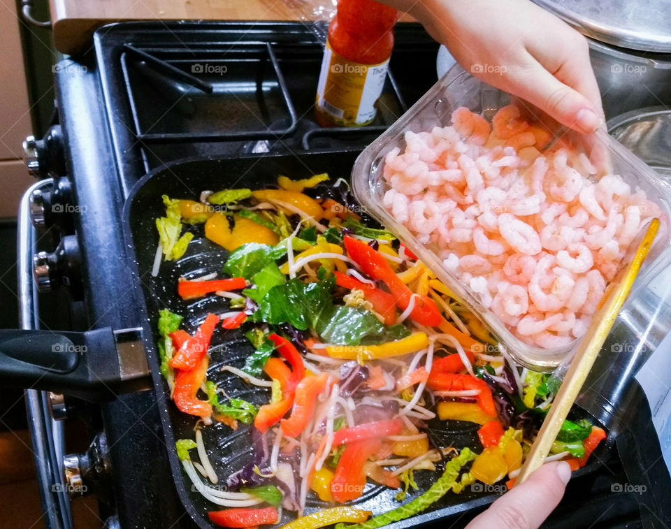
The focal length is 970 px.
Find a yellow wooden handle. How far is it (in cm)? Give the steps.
Position in the image: (586, 355)
Endpoints: (517, 483), (655, 219)
Span in the image = √((655 − 517)² + (483 − 219)²) = 298 px
Physical span ≈ 14.9 cm
Distance from the camera = focal length × physical span ÷ span in the image = 970 × 14.9 ÷ 298 = 48.5 cm
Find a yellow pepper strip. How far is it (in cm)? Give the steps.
Position in the image: (379, 349)
Endpoints: (326, 353), (428, 342)
Span in the image = √((428 − 326)² + (353 − 342)²) = 103 px
Physical span ≈ 6.1 cm
Distance from the camera = focal length × physical span ÷ span in the image = 970 × 6.1 ÷ 103 = 57.4 cm
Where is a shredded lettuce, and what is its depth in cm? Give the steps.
Position in the image: (167, 342)
Endpoints: (167, 309), (170, 390)
Span in the image = √((170 − 167)² + (390 − 309)²) = 81 px
Physical span ≈ 4.8 cm
Distance from the camera = focal length × physical span ÷ span in the image = 970 × 4.8 ÷ 81 = 57.5 cm
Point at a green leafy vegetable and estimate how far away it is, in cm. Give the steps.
Position in the image: (356, 327)
Endpoints: (318, 323), (409, 333)
Span in the image = √((409 − 318)² + (333 − 323)²) = 92 px
Physical span ≈ 5.6 cm
Distance from the camera = focal length × physical span ÷ span in the image = 970 × 5.6 ÷ 92 = 59.0 cm
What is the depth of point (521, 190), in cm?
53.8
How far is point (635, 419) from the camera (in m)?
0.508
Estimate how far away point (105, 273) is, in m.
0.578
